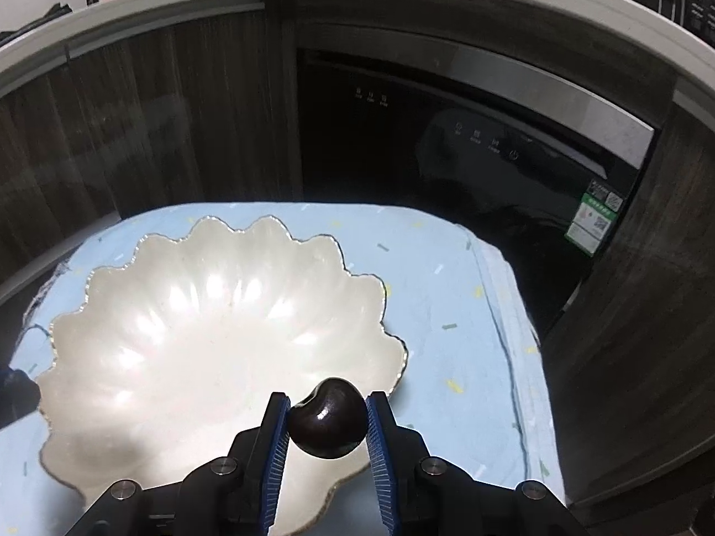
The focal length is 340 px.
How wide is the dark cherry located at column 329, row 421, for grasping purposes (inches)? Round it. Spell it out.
One inch.

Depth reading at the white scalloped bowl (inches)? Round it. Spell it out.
Eleven inches.

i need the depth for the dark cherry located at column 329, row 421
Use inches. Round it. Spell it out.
Four inches.

